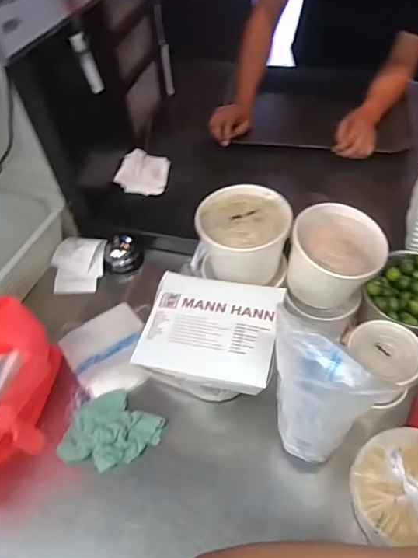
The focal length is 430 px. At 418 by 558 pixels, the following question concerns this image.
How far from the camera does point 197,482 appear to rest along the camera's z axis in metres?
0.60

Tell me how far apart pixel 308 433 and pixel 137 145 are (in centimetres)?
80.1

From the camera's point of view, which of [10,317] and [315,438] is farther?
[10,317]

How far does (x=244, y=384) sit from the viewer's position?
1.745 feet

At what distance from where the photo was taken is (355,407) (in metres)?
0.45

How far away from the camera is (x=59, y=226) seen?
2.855 feet

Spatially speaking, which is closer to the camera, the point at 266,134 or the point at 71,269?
the point at 71,269

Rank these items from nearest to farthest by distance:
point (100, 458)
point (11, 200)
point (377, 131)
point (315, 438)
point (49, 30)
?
point (315, 438) < point (100, 458) < point (49, 30) < point (11, 200) < point (377, 131)

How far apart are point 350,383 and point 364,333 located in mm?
155

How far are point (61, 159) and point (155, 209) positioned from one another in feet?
0.67

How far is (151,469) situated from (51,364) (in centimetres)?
22.5

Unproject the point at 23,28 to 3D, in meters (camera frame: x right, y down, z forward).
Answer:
(-0.250, -0.337, 0.654)

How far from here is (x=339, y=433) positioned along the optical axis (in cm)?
50.8

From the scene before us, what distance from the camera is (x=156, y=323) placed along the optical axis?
23.17 inches

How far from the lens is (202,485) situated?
597mm

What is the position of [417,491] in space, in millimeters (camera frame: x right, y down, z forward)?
(241, 246, 463)

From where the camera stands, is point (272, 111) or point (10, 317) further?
point (272, 111)

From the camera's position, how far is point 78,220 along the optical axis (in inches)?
36.07

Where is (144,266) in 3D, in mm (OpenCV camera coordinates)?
(-129, -21, 904)

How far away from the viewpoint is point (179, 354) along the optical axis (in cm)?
56.2

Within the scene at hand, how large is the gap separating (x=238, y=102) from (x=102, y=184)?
1.249 ft

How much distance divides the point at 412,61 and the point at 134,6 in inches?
25.47

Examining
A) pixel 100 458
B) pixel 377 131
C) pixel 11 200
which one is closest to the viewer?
pixel 100 458
